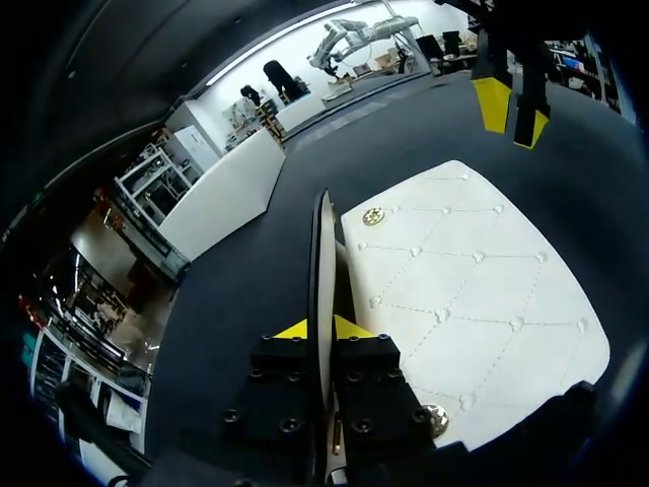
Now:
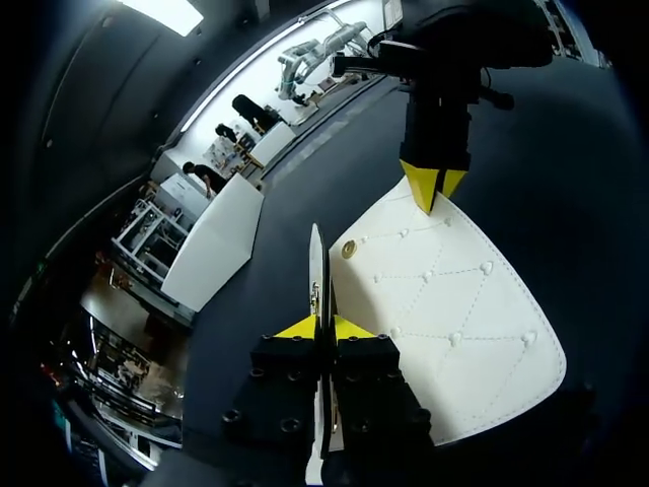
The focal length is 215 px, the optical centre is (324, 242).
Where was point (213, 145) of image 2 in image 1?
[235, 105]
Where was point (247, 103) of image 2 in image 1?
[279, 70]
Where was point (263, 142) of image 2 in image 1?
[288, 110]
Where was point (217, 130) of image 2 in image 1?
[242, 90]
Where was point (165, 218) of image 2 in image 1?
[172, 167]
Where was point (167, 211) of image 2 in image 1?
[176, 160]
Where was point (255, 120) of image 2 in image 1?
[282, 88]
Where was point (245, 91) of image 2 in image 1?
[279, 59]
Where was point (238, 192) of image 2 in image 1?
[261, 145]
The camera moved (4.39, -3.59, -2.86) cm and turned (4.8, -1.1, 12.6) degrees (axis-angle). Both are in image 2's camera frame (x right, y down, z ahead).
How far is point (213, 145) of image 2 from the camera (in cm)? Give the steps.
Same point in image 1: (235, 105)
Lens distortion: too large to triangulate
Estimated depth ≈ 483.5 cm
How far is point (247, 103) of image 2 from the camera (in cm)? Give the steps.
Same point in image 1: (279, 70)
Lens distortion: too large to triangulate
Estimated depth ≈ 391.5 cm
